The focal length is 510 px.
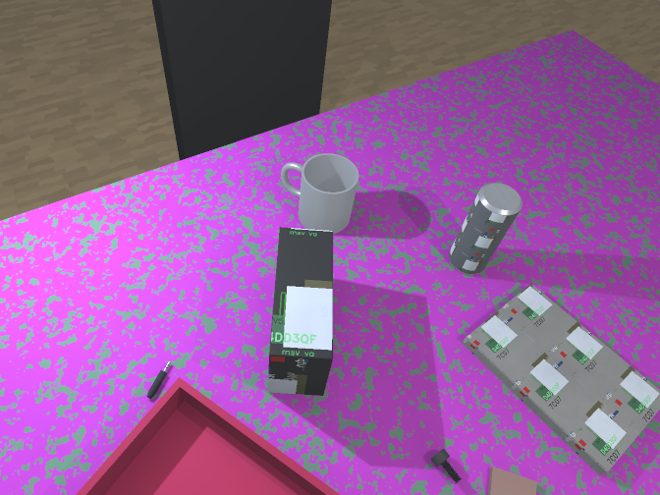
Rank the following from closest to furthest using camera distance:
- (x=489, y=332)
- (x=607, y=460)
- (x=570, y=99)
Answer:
(x=607, y=460)
(x=489, y=332)
(x=570, y=99)

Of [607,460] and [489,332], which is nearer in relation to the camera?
[607,460]

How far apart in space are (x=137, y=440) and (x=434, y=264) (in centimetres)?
44.3

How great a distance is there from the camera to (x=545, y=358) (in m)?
0.638

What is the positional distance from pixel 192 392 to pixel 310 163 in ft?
1.140

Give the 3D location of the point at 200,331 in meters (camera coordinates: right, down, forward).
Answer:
(-0.161, 0.105, 0.624)

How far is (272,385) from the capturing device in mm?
570

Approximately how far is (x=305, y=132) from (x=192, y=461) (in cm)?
55.5

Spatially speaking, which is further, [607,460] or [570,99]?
[570,99]

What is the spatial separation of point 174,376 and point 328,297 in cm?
20.7

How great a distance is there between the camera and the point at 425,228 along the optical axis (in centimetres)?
76.7

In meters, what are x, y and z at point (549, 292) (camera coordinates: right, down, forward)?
(0.301, 0.062, 0.720)

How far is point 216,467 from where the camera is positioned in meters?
0.529

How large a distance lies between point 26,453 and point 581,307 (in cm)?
70.1

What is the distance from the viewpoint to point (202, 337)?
62.0 centimetres

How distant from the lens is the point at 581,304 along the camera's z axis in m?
0.713

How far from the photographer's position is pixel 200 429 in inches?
21.66

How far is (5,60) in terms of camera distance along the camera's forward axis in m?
2.138

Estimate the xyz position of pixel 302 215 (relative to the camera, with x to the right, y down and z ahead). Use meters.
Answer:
(-0.041, -0.046, 0.734)

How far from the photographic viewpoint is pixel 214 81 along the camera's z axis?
5.262 feet

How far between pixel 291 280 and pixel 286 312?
42 mm

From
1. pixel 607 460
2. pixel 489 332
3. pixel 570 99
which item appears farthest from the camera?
pixel 570 99

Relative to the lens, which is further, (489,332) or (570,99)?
(570,99)
